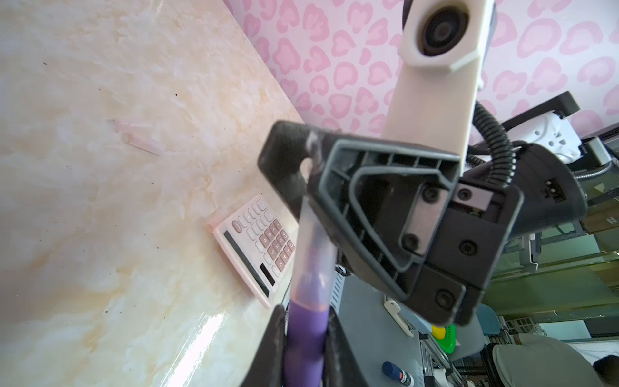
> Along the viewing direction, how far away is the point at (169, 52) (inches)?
14.6in from the camera.
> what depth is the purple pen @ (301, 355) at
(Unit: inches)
Looks like 2.7in.
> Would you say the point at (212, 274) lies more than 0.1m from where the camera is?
yes
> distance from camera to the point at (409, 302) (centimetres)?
Looks like 9.9cm.
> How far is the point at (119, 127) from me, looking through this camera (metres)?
Depth: 0.263m.
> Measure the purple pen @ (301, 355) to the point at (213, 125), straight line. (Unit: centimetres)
I'd say 38.2cm.
